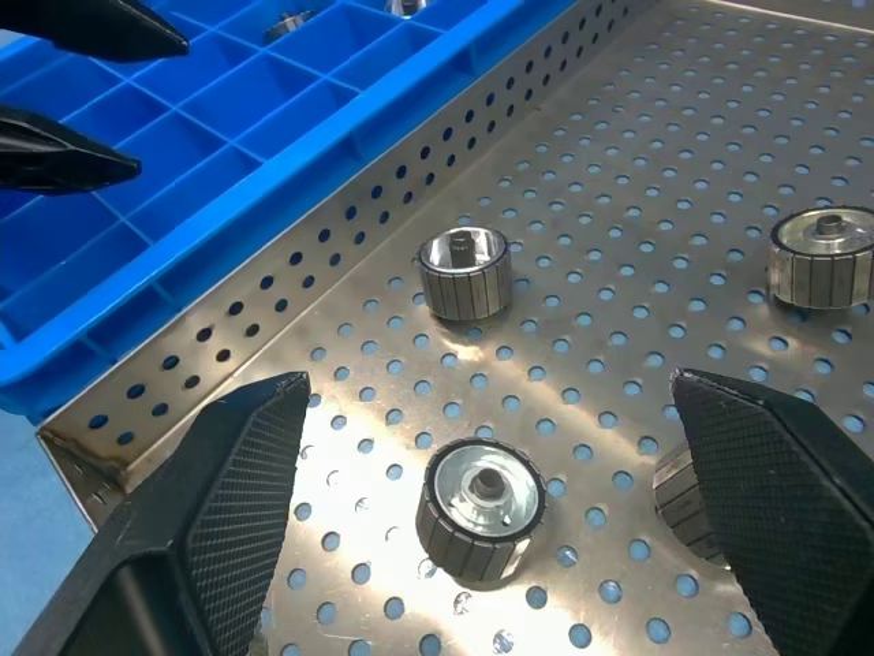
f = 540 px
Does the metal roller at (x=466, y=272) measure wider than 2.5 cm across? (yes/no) yes
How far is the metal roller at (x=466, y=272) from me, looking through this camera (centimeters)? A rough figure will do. 22
